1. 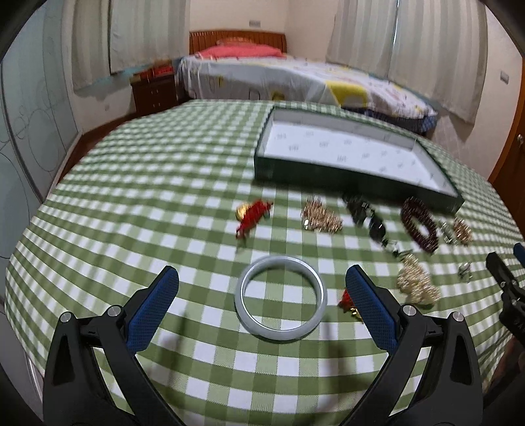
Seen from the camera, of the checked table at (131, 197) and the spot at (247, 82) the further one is the spot at (247, 82).
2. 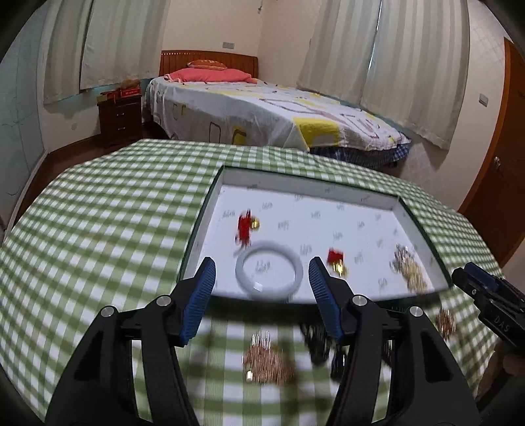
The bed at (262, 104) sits 60.9 centimetres from the camera.
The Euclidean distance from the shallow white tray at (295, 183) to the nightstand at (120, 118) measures 200.3 centimetres.
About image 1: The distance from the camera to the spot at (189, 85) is 157.6 centimetres.
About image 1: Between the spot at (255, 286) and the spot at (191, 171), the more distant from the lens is the spot at (191, 171).
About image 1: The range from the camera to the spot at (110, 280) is 13.9 centimetres.
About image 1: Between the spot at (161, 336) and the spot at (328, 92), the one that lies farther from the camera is the spot at (328, 92).
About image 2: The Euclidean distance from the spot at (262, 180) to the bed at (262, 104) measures 42.1 centimetres.
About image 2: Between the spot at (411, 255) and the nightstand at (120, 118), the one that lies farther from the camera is the nightstand at (120, 118).
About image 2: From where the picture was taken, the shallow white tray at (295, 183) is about 32.1 centimetres away.
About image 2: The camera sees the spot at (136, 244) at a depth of 20.2 centimetres.
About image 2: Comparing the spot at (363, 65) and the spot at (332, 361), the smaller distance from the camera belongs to the spot at (332, 361).
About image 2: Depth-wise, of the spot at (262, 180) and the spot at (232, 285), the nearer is the spot at (232, 285).
